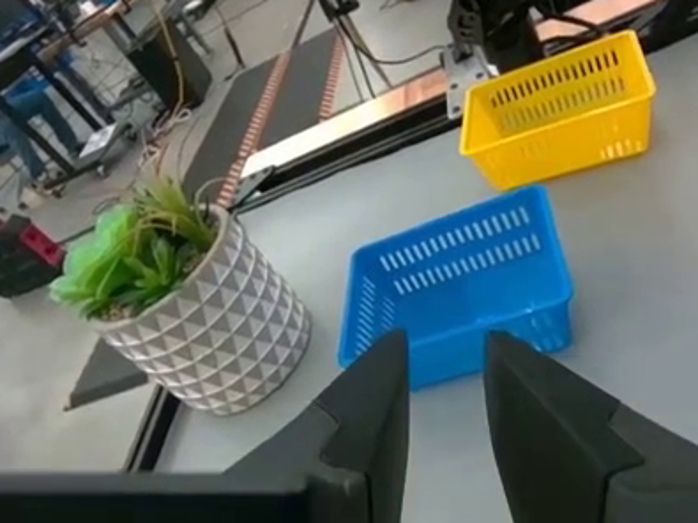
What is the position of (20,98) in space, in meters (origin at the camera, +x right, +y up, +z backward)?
(-2.125, 1.063, -3.860)

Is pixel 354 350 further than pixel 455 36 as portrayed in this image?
No

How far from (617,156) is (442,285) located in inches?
6.89

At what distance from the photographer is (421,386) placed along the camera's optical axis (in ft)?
1.266

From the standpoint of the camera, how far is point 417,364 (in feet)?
1.198

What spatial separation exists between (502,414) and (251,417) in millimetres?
402

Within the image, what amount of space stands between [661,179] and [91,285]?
1.385 feet

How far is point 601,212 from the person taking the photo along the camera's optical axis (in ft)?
1.360

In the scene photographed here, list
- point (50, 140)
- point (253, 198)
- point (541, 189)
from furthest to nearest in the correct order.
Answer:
1. point (50, 140)
2. point (253, 198)
3. point (541, 189)

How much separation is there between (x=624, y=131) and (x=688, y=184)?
0.064 metres

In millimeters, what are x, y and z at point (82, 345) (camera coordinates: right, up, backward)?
(-1188, -376, -2661)

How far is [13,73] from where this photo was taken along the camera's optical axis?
362.2cm

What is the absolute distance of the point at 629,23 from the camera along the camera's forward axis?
55.5 cm

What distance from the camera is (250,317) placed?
437mm

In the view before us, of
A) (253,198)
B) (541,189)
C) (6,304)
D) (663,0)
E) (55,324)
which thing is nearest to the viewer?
(541,189)

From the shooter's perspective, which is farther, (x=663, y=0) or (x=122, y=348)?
(x=663, y=0)

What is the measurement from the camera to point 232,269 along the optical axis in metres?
0.425

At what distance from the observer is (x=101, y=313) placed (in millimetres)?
427

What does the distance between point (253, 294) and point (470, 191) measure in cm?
21.6

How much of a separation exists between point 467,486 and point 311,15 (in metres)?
4.248

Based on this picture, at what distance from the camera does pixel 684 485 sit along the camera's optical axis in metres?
0.043

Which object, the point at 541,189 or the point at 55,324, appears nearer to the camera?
the point at 541,189

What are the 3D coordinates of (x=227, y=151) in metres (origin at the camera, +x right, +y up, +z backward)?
(-0.662, 0.607, -3.201)
